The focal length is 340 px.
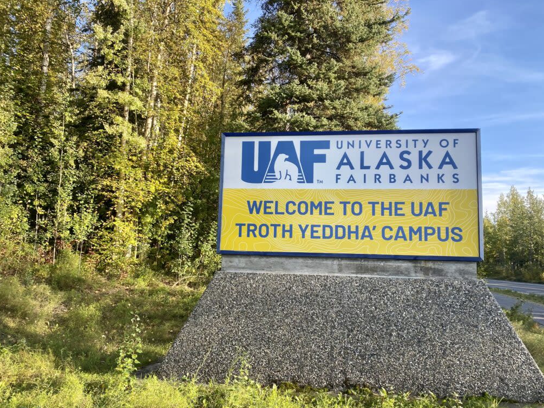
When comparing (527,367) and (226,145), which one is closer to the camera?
(527,367)

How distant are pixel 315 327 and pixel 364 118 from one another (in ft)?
33.8

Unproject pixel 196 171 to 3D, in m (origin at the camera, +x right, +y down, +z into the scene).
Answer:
(-2.57, -1.12, 11.67)

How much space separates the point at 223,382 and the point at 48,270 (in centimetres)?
738

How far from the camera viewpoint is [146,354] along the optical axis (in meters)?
5.22

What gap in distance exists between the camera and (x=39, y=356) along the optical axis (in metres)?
4.40

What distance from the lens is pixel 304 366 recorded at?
387 cm

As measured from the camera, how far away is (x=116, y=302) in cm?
836

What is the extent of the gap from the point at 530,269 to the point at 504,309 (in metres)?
32.4

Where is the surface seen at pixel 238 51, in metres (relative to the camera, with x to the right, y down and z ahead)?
(-1.47, -6.81, 15.17)

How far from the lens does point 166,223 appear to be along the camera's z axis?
10990 mm

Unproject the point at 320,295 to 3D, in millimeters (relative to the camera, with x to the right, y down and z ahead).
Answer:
(602, 1133, 4195)

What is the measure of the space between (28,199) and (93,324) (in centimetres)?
529

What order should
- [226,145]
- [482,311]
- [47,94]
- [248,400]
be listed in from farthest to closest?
1. [47,94]
2. [226,145]
3. [482,311]
4. [248,400]

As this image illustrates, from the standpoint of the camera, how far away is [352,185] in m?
4.44

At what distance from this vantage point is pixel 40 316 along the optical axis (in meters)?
6.61

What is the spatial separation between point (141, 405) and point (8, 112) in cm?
894

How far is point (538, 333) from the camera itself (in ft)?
23.6

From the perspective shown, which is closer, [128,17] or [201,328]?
[201,328]

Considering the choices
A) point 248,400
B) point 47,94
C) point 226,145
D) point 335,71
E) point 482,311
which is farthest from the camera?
point 335,71

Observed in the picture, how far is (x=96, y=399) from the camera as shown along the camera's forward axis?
323cm

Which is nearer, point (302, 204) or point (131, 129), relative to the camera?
point (302, 204)

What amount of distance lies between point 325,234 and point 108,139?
30.5 ft
